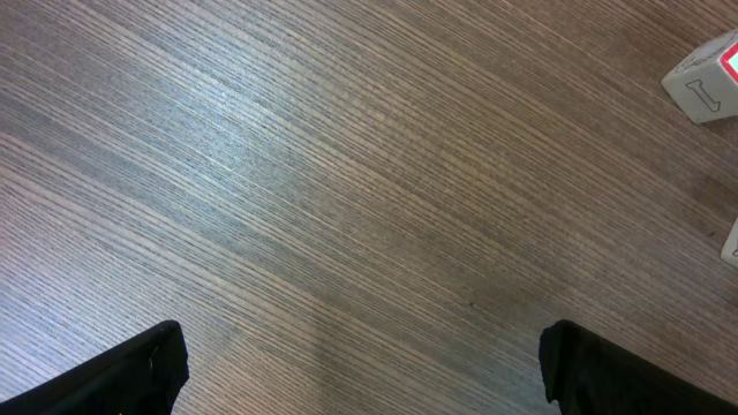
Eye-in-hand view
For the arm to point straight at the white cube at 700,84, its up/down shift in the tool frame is 0.048 m up.
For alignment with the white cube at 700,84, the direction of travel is right.
